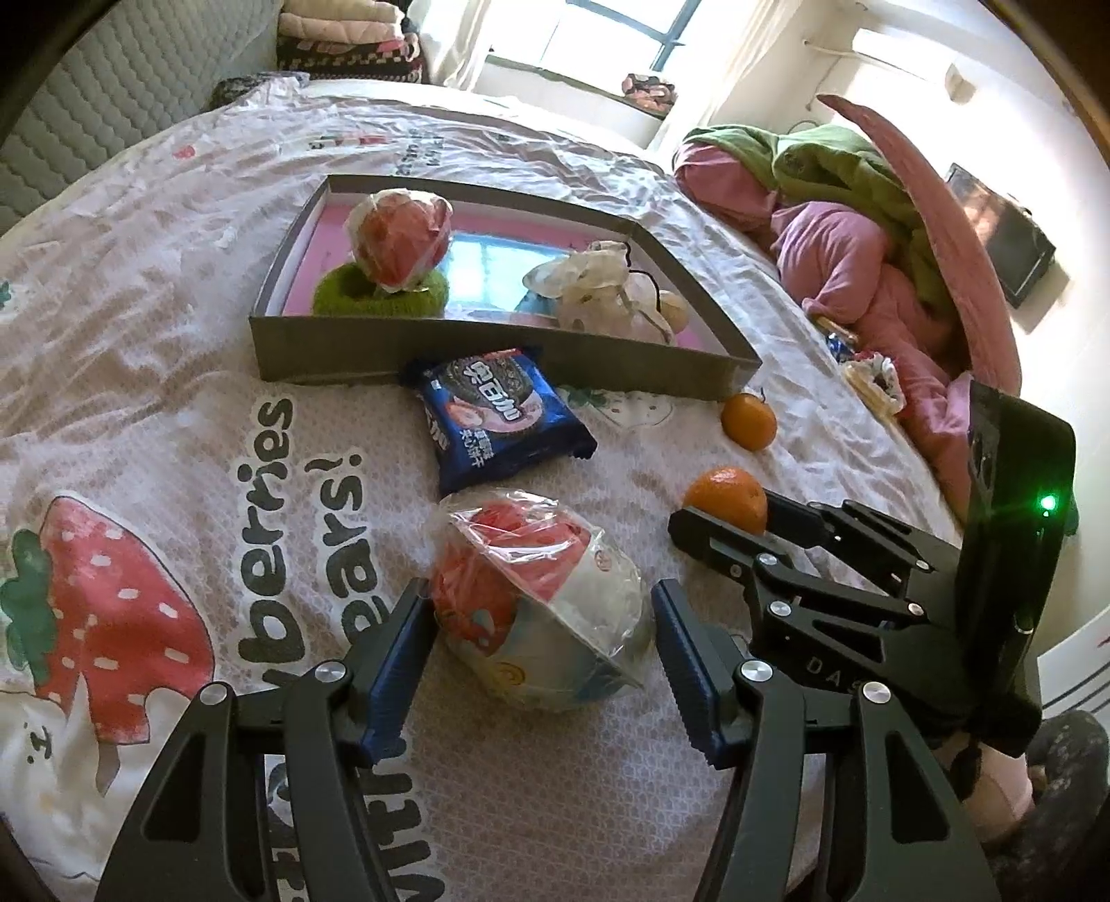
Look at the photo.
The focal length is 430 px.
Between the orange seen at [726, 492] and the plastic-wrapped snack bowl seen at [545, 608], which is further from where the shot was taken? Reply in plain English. I'd go with the orange.
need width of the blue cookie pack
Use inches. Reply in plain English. I'd say 2.2 inches.
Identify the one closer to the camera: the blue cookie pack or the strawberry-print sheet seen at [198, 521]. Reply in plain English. The strawberry-print sheet sits closer.
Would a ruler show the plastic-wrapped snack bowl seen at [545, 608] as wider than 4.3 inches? No.
